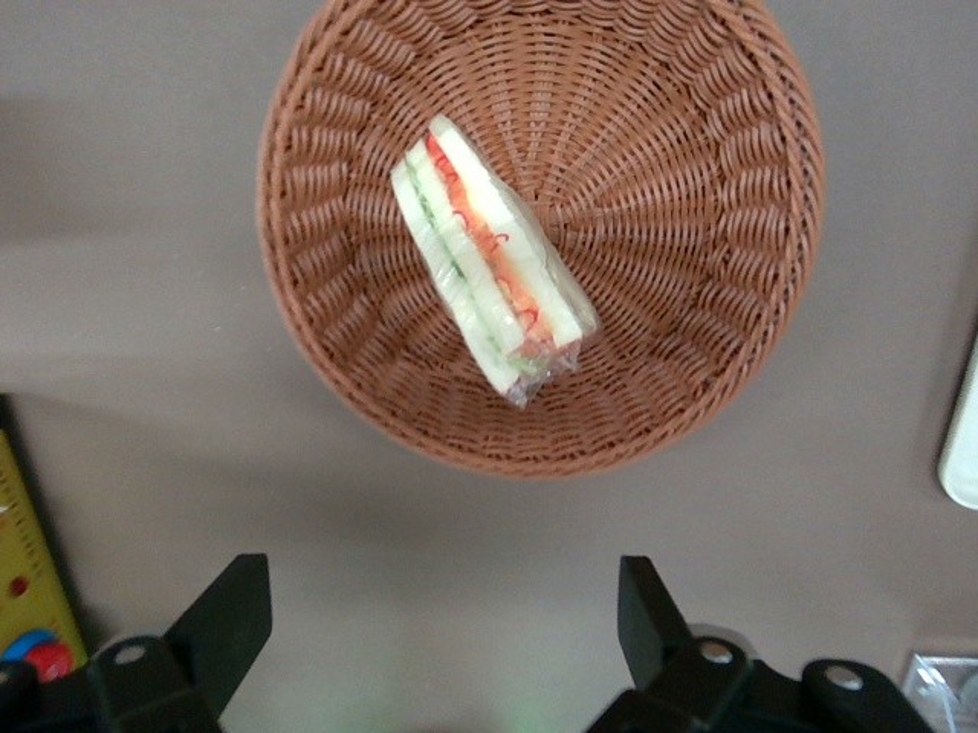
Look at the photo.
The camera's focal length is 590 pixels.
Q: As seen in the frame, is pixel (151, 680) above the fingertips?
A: no
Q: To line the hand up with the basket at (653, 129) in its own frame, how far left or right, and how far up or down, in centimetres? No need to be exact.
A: right 10 centimetres; up 16 centimetres
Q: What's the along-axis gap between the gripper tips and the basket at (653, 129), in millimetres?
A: 188 millimetres
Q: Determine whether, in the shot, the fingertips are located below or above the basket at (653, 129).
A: below
